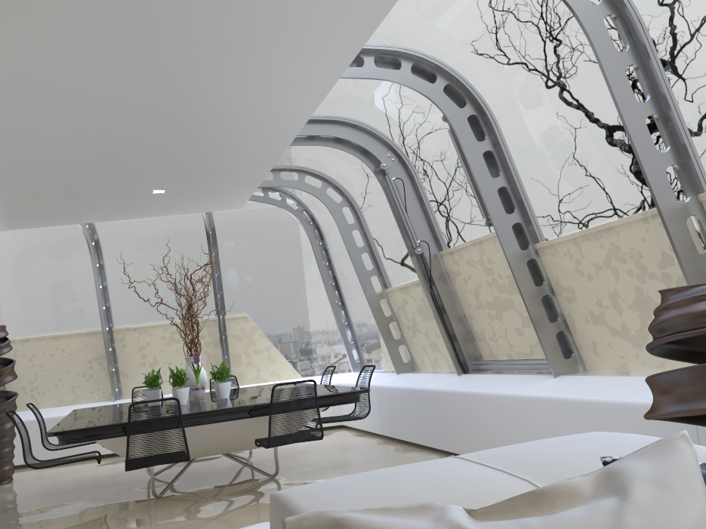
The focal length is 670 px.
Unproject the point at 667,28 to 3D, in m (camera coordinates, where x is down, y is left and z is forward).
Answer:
(-1.24, -1.65, 3.52)

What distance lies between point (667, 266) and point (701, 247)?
0.96 feet

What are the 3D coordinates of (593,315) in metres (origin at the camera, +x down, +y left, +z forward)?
(0.36, -1.71, 4.75)

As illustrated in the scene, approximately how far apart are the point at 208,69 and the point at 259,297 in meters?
5.67

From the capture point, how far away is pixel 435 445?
6.43m

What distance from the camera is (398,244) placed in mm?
7343

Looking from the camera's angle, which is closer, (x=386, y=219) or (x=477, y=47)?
(x=477, y=47)

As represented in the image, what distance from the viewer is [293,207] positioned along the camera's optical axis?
920cm

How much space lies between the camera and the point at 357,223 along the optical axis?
26.3ft

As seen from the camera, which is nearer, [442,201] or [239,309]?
[442,201]

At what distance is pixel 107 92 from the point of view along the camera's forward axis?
428cm

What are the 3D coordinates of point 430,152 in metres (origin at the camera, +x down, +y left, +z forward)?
(-1.01, -0.70, 6.04)

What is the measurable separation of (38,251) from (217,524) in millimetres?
5838

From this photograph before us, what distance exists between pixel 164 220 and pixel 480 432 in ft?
17.6

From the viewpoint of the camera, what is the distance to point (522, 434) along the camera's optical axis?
501 centimetres

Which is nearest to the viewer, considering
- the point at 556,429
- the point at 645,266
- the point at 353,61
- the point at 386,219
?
the point at 645,266

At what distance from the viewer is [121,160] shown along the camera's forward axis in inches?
225

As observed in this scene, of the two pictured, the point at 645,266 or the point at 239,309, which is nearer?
the point at 645,266

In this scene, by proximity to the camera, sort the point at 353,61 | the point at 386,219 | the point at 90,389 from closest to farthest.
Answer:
the point at 353,61 < the point at 386,219 < the point at 90,389

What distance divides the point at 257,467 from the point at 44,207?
349 cm

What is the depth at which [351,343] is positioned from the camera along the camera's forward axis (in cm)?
970

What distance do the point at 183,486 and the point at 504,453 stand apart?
533 cm

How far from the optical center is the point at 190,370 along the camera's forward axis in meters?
6.61
